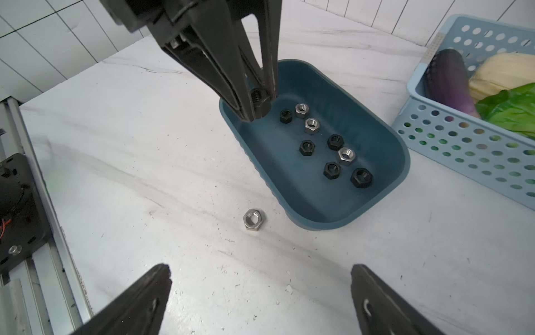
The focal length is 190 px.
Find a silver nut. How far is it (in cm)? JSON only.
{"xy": [253, 219], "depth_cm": 25.7}
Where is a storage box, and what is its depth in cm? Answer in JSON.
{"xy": [403, 162], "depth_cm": 21.1}
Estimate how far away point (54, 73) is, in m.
0.478
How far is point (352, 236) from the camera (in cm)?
23.9
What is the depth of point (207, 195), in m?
0.281
